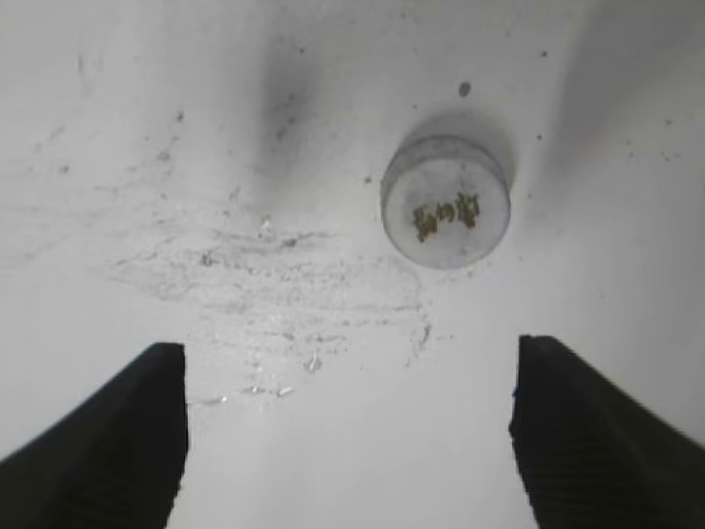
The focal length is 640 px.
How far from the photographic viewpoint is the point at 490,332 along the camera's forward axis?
17.1 centimetres

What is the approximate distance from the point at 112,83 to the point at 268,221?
48 mm

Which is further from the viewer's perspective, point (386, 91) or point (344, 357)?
point (344, 357)

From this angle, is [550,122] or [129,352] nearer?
[550,122]

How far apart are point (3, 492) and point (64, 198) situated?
10.6 centimetres

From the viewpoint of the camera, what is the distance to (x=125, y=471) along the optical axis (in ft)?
0.305

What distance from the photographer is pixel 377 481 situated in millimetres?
200

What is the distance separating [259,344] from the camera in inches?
7.10

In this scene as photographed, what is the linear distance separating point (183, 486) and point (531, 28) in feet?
0.553

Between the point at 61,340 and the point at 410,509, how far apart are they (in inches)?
4.60

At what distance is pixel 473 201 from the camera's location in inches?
5.61

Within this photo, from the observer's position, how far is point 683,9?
12.9 cm

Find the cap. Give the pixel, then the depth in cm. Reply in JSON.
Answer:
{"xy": [447, 201], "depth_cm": 14.3}

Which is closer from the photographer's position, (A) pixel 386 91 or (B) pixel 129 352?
(A) pixel 386 91

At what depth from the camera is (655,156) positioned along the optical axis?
14.4 cm

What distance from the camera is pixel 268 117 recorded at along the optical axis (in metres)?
0.149

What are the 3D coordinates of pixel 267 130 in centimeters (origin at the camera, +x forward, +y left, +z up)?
(15.1, 2.0, 3.1)

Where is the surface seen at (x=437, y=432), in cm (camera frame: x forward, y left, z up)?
(18.9, -2.5, -4.9)
